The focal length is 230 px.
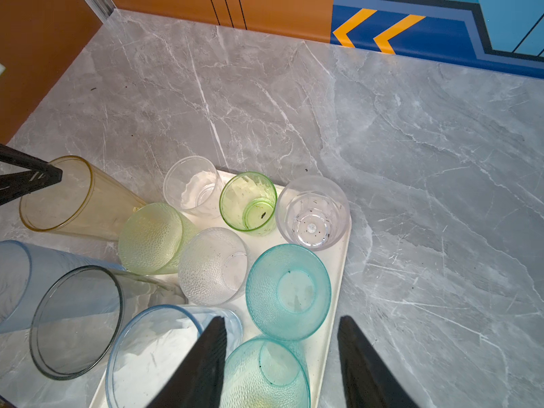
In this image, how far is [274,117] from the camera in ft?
1.377

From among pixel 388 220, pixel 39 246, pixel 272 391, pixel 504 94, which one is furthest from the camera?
pixel 504 94

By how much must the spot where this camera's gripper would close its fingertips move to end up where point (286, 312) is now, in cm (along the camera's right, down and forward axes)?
(0.9, 4.3, 11.2)

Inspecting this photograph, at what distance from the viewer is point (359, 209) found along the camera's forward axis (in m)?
0.341

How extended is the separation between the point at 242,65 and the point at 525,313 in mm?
582

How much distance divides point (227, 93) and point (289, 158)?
0.191 meters

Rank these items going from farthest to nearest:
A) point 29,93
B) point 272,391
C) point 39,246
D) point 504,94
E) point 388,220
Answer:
point 29,93 → point 504,94 → point 388,220 → point 39,246 → point 272,391

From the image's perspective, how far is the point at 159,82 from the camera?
1.622 ft

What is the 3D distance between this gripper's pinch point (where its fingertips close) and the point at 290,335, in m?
0.120

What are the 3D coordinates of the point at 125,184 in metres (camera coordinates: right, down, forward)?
(-0.259, -0.034, 0.425)

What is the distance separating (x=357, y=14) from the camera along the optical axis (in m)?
0.413

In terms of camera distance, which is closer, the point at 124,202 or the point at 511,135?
the point at 124,202

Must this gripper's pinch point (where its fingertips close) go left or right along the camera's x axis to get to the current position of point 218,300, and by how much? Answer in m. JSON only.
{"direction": "left", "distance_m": 0.058}

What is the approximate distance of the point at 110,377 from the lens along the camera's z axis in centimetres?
19.4

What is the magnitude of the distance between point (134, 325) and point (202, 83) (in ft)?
1.397

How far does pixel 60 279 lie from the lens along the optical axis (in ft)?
0.735

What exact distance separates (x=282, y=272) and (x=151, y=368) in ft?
0.503

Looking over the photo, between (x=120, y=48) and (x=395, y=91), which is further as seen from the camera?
(x=120, y=48)

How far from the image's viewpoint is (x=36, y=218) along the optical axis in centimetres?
26.0

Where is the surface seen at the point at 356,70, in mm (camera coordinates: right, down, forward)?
(164, -240, 423)

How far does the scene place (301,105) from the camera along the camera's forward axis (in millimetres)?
418

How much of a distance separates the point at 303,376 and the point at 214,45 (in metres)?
0.578

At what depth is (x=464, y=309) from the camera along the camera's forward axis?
0.279 m

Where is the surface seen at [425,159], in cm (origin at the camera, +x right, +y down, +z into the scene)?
(24.4, -6.6, 34.7)

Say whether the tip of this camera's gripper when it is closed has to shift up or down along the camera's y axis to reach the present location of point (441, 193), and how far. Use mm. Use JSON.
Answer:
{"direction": "up", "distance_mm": 62}

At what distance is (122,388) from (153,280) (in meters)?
0.100

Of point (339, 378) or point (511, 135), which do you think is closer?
point (339, 378)
